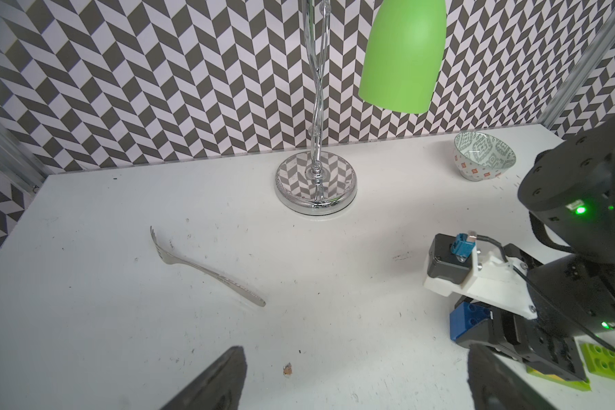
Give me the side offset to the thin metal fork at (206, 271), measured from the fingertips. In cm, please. Left by 17.4 centimeters.
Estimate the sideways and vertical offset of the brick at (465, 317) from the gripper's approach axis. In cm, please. Right by 13.9 centimeters and down by 12.3 centimeters.
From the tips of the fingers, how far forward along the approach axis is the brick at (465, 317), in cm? 12.3 centimeters.
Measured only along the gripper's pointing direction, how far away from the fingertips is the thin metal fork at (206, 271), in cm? 17.1 centimeters.
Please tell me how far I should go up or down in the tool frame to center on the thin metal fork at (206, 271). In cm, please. Down by 10.1 centimeters.
